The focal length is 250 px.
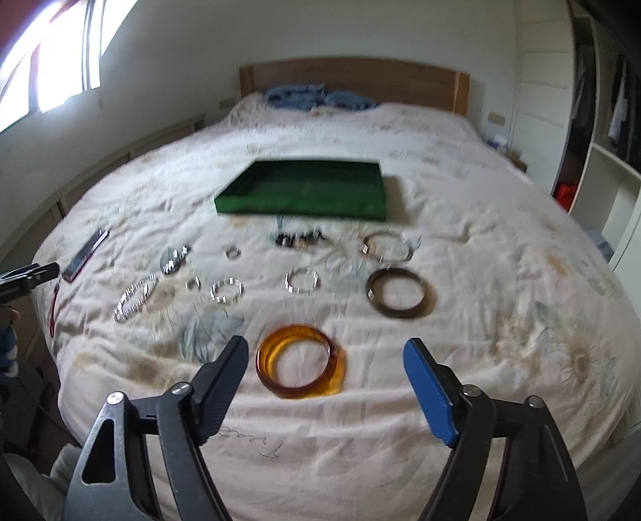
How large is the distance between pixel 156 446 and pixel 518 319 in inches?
16.41

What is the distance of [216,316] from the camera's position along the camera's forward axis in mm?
250

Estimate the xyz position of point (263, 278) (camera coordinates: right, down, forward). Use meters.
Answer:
(-0.076, 0.006, 0.295)

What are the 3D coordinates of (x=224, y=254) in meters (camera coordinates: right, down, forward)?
(-0.143, -0.027, 0.329)

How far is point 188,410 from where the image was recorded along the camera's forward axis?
0.06m

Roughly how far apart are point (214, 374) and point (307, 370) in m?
0.15

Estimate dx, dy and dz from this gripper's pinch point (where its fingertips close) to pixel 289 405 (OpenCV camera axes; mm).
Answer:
(-31, 74, 56)

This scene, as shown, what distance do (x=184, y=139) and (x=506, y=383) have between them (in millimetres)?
1553

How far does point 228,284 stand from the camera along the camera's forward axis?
28.8cm

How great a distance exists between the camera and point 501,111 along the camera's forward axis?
4.471ft

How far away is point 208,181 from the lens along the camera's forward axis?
547 millimetres

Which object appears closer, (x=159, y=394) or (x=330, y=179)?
(x=159, y=394)

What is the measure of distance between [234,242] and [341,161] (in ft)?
1.08

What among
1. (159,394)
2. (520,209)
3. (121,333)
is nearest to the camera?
(159,394)

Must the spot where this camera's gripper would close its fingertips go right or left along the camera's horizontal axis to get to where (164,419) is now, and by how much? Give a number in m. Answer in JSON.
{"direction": "left", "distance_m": 0.048}

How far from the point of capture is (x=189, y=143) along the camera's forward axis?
1.01 metres

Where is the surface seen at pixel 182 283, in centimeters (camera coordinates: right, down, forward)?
(-19.1, 1.4, 29.0)

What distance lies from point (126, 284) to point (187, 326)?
0.579 feet

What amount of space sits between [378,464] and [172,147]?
137.4 centimetres

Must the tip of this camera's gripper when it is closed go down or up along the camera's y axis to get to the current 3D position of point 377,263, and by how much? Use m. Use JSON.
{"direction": "up", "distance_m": 0.049}

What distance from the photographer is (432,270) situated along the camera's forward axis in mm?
302

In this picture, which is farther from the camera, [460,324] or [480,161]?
[480,161]

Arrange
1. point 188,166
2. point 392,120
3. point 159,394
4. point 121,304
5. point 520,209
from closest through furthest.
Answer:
point 159,394, point 121,304, point 520,209, point 188,166, point 392,120

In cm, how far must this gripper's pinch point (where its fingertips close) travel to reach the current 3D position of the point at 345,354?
10.5

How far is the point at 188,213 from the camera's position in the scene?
1.408ft

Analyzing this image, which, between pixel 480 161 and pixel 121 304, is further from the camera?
pixel 480 161

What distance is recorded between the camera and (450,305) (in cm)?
26.0
